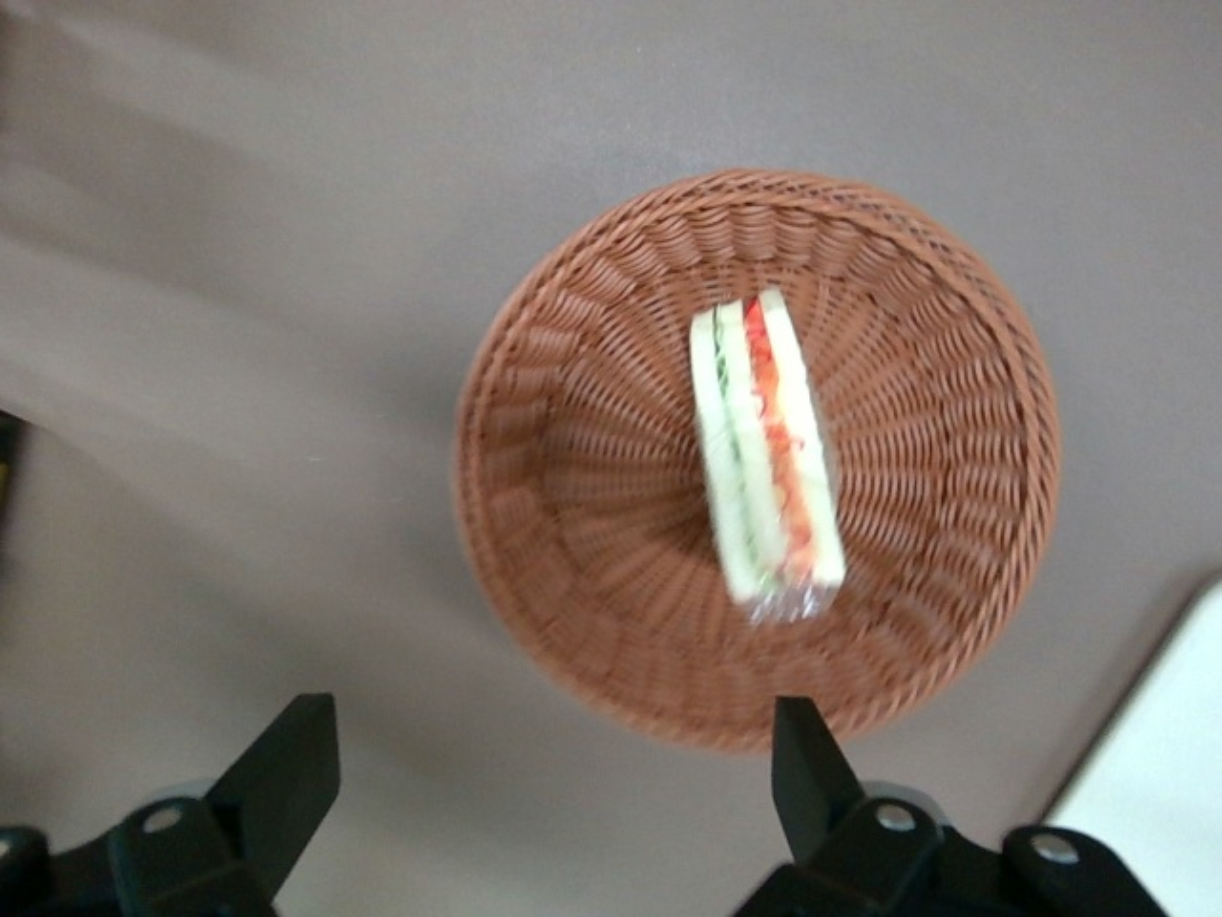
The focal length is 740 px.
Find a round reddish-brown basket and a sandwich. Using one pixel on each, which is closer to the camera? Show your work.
Round reddish-brown basket: pixel (556, 516), depth ~ 41.6 cm
Sandwich: pixel (764, 459), depth ~ 31.4 cm
Comparison: 31.4 < 41.6
Closer: sandwich
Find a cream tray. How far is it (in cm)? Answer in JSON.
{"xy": [1169, 765], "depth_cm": 43.2}
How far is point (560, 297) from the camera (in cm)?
35.7
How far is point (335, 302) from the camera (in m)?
0.409
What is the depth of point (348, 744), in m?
0.475
